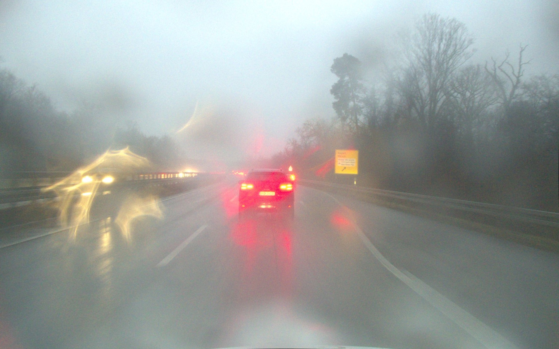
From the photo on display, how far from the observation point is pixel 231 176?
46.6ft

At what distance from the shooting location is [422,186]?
3123 cm

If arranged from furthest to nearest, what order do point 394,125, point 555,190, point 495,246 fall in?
point 394,125, point 555,190, point 495,246

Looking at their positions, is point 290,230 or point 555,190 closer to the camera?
point 290,230

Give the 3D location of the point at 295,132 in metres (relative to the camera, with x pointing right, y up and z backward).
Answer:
(1.13, 3.60, -45.47)

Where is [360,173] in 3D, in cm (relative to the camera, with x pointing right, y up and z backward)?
(738, -16, -4521)

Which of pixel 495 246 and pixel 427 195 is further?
pixel 427 195

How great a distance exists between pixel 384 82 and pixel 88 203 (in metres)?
33.0

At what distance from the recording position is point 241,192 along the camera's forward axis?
14120 millimetres

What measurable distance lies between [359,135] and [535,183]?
20163 mm

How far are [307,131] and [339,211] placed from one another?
7961mm

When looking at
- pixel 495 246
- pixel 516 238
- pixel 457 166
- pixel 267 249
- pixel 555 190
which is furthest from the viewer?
pixel 457 166

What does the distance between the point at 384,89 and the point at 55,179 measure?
3359 centimetres

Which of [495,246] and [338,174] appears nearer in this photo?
[495,246]

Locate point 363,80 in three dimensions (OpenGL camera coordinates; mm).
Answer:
(7519, 8236, -44387)

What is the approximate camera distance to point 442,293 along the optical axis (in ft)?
20.0

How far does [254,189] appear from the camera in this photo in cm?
1411

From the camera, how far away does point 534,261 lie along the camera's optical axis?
869cm

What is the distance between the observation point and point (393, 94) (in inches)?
1741

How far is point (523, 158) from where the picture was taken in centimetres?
2714

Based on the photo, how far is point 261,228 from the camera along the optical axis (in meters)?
14.0

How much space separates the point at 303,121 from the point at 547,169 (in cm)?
2350

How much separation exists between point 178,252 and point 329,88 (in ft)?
123
